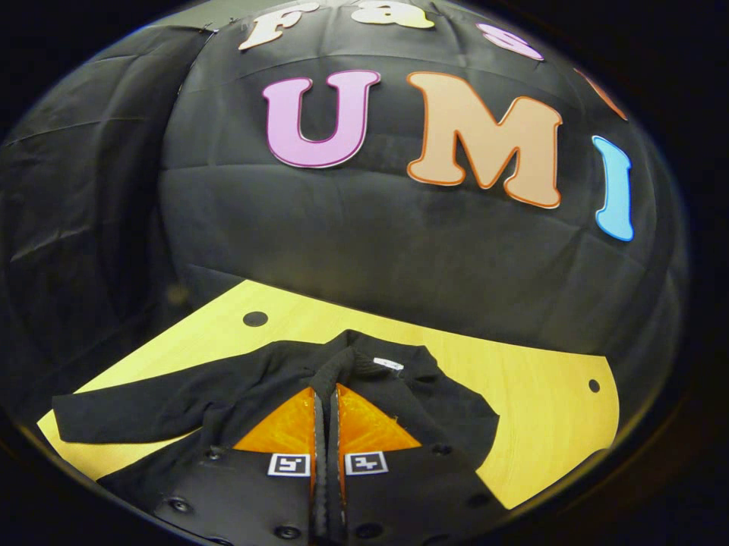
farther from lens, the point at (184, 428) or the point at (472, 310): the point at (472, 310)
distance between the point at (347, 260) and the point at (184, 428): 54.2 centimeters
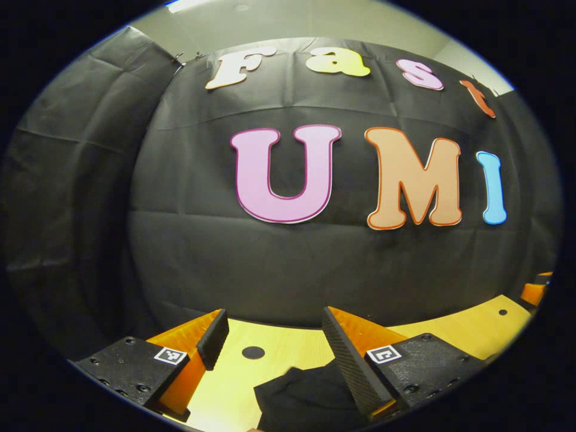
farther from lens, the point at (352, 198) or the point at (195, 149): the point at (195, 149)
distance between the point at (416, 215) and the point at (384, 300): 27.4 centimeters
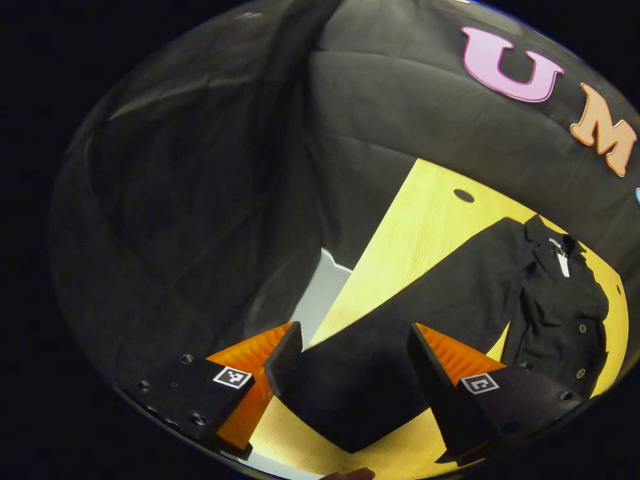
farther from lens, the point at (371, 169) or the point at (225, 246): the point at (371, 169)
distance between the point at (469, 265) and the point at (261, 271): 56.6 centimeters
